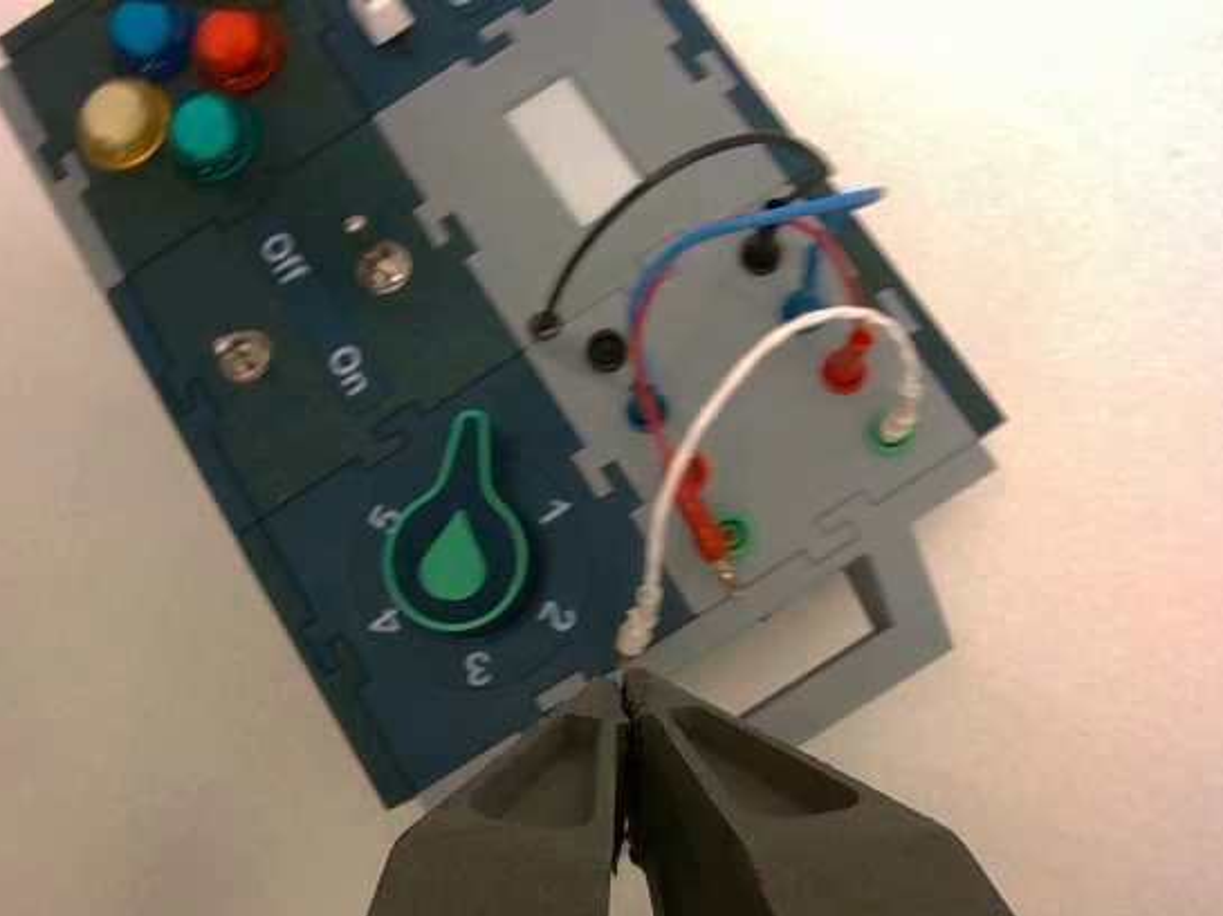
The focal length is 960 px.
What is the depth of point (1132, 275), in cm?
36.4
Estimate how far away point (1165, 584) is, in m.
0.347
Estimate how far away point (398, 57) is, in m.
0.318
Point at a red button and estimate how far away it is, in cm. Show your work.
Location: (254, 61)
Edges: (196, 49), (283, 56)
Apparent size = √((283 - 196)² + (56 - 49)²) = 87 px
Physical size ≈ 2.8 cm
Distance = focal length × physical size / apparent size = 960 × 2.8 / 87 = 30.9 cm
